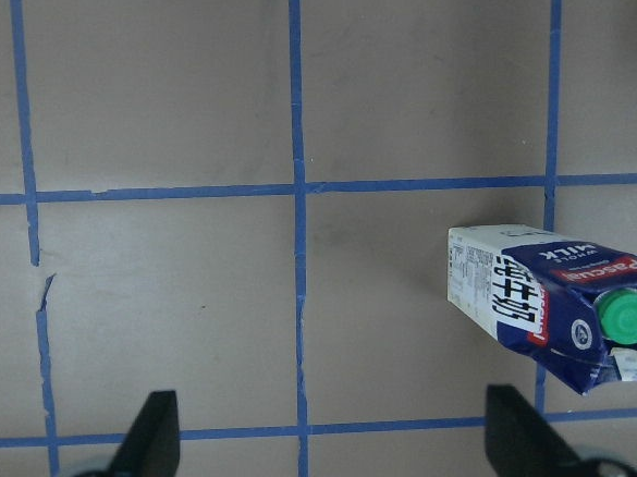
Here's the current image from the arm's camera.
What is the separation between the fingertips and the green cap? [inches] Leave out the unit. Answer: 8.8
